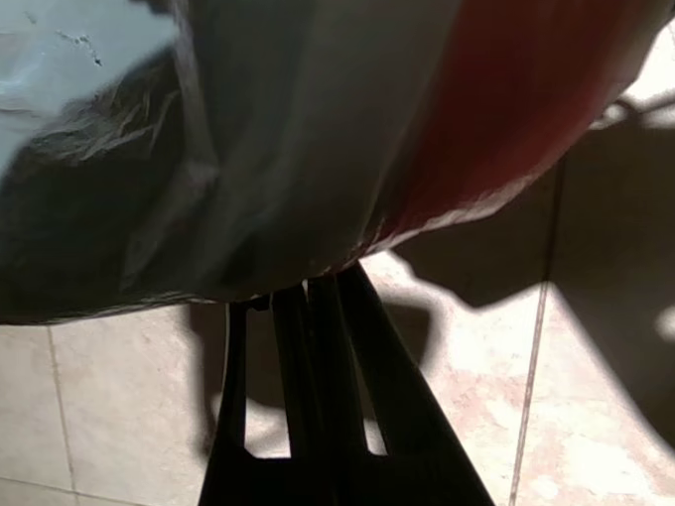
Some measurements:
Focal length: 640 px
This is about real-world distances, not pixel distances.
Distance of the spot at pixel (x=7, y=478) relative to the spot at pixel (x=598, y=485)? Around 41.7 centimeters.
Distance of the spot at pixel (x=156, y=457) relative to the spot at pixel (x=116, y=361)? Around 7.7 centimeters.
Distance of the spot at pixel (x=643, y=395) relative to the spot at pixel (x=515, y=342)? Around 7.1 centimeters.
Looking at this photo, what's the depth of the spot at pixel (x=666, y=438)? About 36.6 centimeters.
